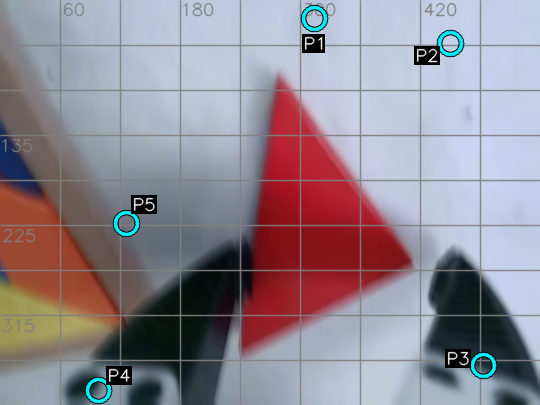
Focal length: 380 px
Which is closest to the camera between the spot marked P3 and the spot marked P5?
spot marked P3
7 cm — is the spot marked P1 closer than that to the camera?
No
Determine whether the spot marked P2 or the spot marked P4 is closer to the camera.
spot marked P4
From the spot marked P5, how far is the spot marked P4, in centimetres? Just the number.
5.9
